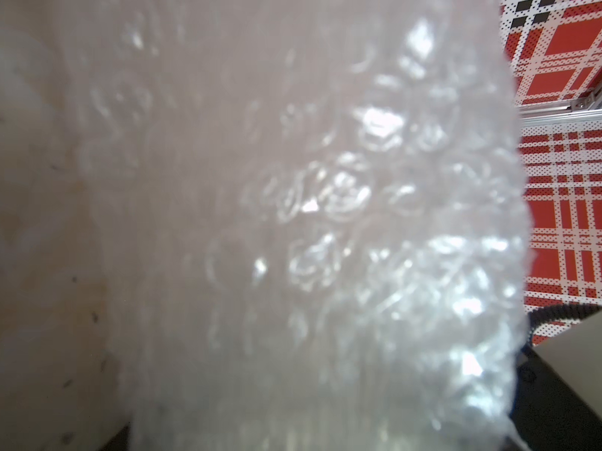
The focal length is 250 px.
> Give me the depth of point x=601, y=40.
The estimated depth of point x=601, y=40 from the camera is 440 millimetres.
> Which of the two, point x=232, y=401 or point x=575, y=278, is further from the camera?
Ranking point x=232, y=401 and point x=575, y=278 by depth, the farther comes out as point x=575, y=278.
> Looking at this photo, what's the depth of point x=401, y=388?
The z-distance from the camera to point x=401, y=388 is 62 millimetres.
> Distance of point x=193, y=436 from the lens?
From where the picture was taken, point x=193, y=436 is about 61 millimetres away.
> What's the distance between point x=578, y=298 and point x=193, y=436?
Going straight from point x=578, y=298 to point x=193, y=436 covers 779 millimetres.
